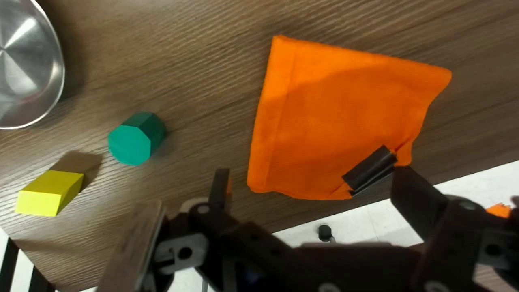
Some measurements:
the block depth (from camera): 28.2 centimetres.
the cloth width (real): 16.3 centimetres.
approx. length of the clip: 5.6 centimetres.
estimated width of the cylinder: 3.6 centimetres.
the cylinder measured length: 5.7 centimetres.
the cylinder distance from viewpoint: 26.2 centimetres.
